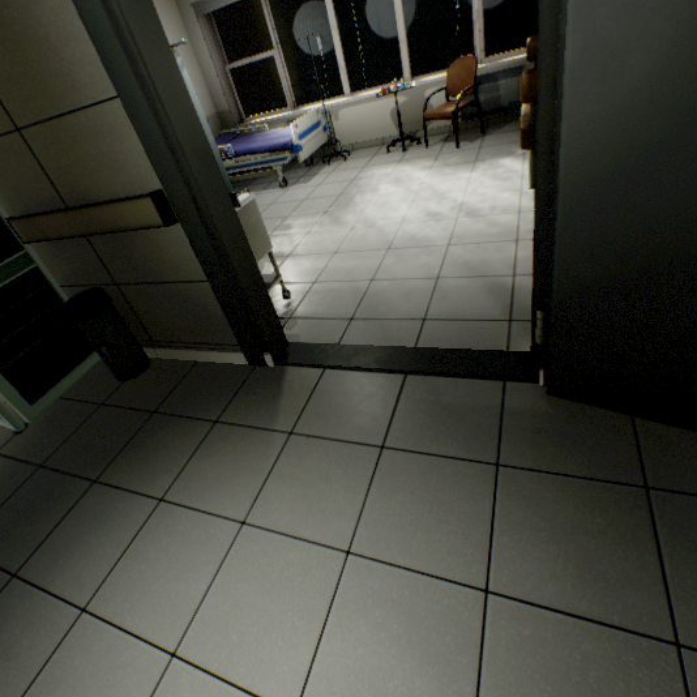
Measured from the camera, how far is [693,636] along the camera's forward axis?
128cm

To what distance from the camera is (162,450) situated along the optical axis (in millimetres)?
2302

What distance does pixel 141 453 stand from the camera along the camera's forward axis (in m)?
2.32

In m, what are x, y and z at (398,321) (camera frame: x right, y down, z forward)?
(0.32, -0.18, 2.74)

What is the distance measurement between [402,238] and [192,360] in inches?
80.8

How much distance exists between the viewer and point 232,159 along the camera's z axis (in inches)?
225

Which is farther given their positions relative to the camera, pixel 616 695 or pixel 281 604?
pixel 281 604

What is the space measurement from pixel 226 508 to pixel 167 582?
357 mm

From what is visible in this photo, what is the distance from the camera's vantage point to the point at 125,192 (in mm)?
2138

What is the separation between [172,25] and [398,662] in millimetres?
7898

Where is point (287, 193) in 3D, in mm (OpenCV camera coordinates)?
(-841, -2121, 5575)

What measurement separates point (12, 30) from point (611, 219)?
2.59m

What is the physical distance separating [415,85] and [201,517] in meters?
5.97

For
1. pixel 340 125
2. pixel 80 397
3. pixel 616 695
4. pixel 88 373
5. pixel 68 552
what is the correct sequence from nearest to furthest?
pixel 616 695
pixel 68 552
pixel 80 397
pixel 88 373
pixel 340 125

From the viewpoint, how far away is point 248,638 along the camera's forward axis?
4.90ft

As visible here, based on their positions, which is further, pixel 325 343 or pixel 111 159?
pixel 325 343

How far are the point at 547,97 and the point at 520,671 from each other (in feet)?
5.69

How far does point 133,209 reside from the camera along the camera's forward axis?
2.13m

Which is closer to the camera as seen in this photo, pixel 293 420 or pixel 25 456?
pixel 293 420

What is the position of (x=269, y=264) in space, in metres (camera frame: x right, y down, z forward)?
(-0.76, -0.81, 3.92)

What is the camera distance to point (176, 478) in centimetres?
213

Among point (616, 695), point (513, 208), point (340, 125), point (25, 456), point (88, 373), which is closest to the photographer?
point (616, 695)

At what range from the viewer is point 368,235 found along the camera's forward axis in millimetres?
3888
